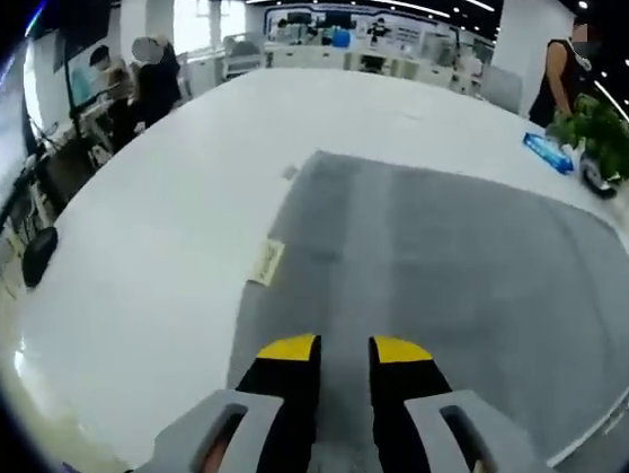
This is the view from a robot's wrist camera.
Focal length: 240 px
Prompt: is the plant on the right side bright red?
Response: no, the plant on the right is green.

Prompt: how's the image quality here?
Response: a bit soft, with strong fisheye distortion

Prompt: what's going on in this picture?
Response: a gripper with yellow-tipped jaws is held over a grey cloth on a white table, with people and desks in the background of an office-like room.

Prompt: Please report the distance between the lens and the small cream label at <267, 262>. Answer in millimetres. A rough figure will do. Reply in plain English.
Response: Somewhere near 183 mm.

Prompt: depth from camera for the white table at <151, 234>
Answer in millimetres. A rough figure will do. Reply in plain English.
Response: Approximately 205 mm.

